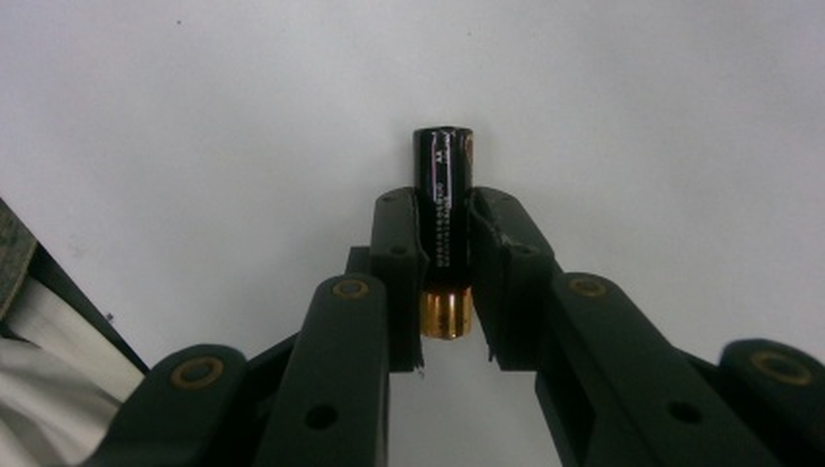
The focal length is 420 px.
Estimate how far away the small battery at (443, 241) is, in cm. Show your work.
Physical size ≈ 4.5 cm
Endpoints: (443, 127), (443, 337)
Apparent size = 337 - 127 = 210 px
Depth = focal length · physical size / apparent size = 420 · 4.5 / 210 = 9.0 cm
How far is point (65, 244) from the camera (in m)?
0.117
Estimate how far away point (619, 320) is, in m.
0.065
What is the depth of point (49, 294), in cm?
23.5
